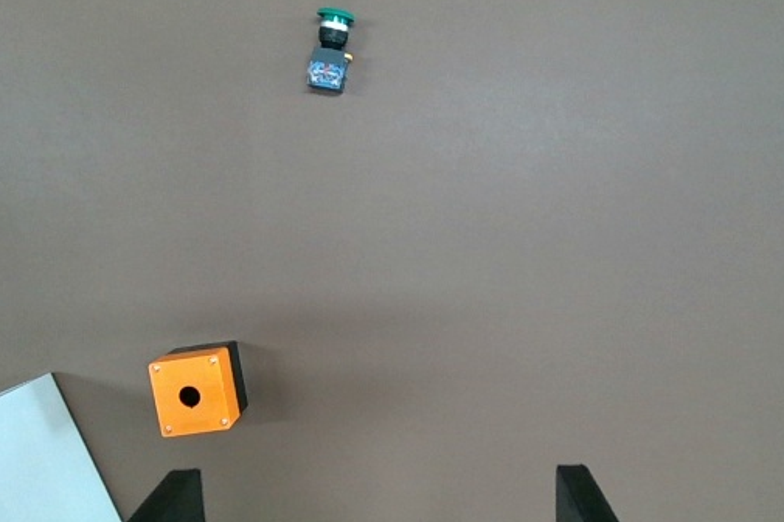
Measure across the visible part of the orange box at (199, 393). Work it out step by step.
Real size ~ 8.7 cm
Edges: (190, 346), (206, 430)
Size in the image = sqrt((206 - 190)**2 + (430 - 346)**2) = 86 px
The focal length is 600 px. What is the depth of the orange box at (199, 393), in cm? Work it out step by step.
Distance = focal length * real size / size in the image = 600 * 8.7 / 86 = 60.7 cm
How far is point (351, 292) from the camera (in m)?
0.654
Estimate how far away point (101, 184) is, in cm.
64.5
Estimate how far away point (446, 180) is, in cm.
64.0
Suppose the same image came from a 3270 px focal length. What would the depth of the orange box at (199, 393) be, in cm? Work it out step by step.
Distance = focal length * real size / size in the image = 3270 * 8.7 / 86 = 330.8 cm
